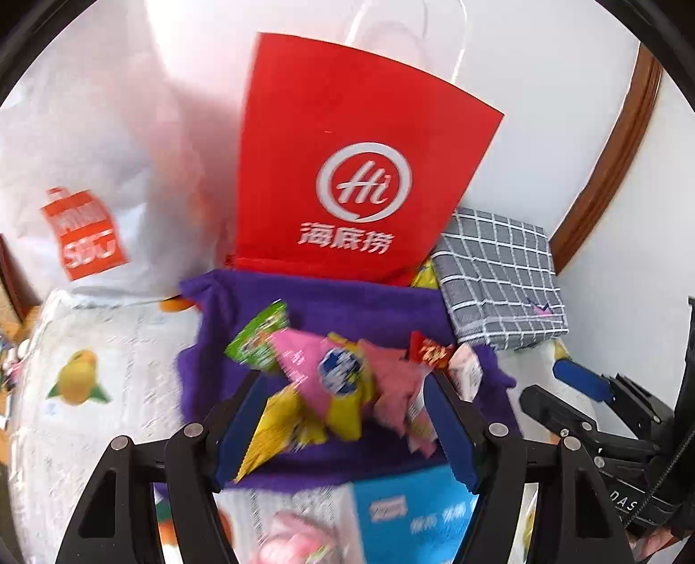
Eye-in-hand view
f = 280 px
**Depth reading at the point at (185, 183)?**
Around 20.9 centimetres.

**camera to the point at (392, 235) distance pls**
Around 28.9 centimetres.

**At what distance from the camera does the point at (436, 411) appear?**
Around 9.3 centimetres.

